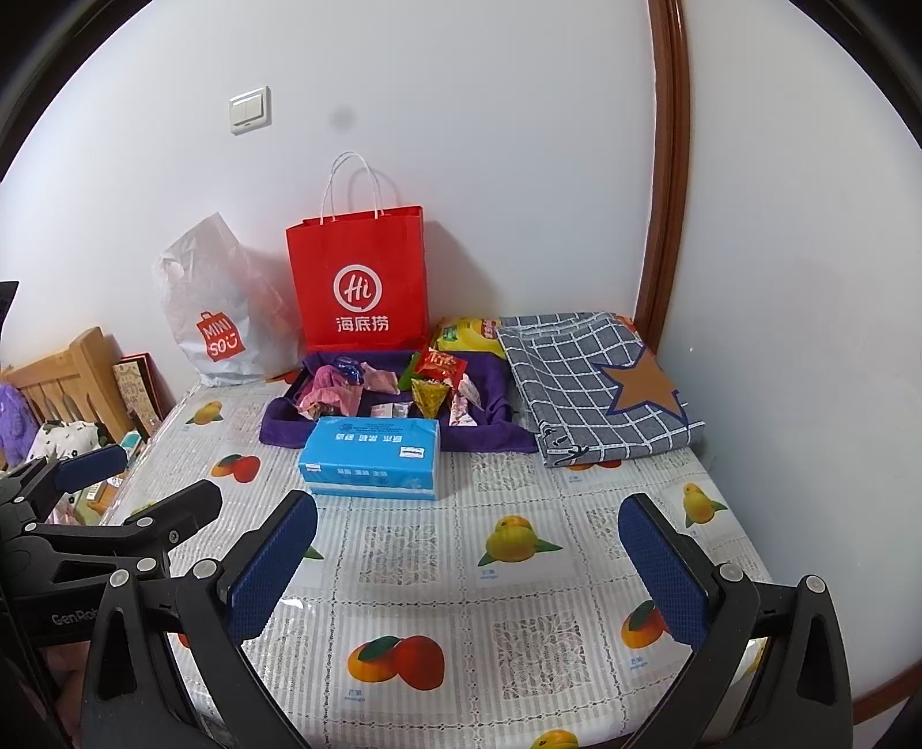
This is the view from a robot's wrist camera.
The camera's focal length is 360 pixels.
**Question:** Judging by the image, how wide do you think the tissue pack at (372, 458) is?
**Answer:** 9.5 centimeters.

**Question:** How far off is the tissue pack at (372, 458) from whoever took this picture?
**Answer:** 36.7 centimeters.

